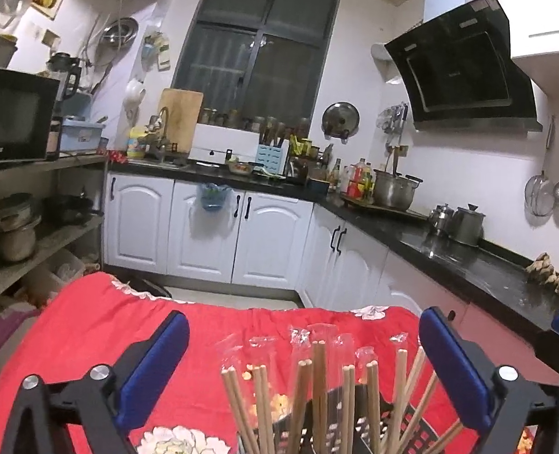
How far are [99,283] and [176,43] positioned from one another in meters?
2.048

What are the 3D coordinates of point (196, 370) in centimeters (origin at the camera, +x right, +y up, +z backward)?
(-12.5, -20.7, -36.3)

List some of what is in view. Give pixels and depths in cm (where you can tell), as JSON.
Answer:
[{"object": "shelf rack", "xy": [47, 249]}, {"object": "red flowered cloth", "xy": [94, 326], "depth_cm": 38.0}]

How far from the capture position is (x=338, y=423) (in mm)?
182

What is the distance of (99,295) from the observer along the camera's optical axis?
1.496ft

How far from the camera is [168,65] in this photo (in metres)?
1.793

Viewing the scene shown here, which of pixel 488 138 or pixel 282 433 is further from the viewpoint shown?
pixel 488 138

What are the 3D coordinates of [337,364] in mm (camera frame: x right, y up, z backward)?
(43, -104, -194)

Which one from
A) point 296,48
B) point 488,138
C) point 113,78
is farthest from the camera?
point 296,48

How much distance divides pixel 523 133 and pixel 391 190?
0.724 meters

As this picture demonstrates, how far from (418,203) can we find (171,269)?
5.051 ft

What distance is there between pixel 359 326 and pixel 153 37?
2.157 metres

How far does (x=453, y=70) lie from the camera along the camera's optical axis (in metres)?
1.014

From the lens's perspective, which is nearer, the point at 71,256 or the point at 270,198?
the point at 71,256

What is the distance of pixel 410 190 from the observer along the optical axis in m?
1.294

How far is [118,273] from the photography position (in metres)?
1.561

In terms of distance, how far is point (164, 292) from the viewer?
1.574m

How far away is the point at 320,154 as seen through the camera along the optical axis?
2092mm
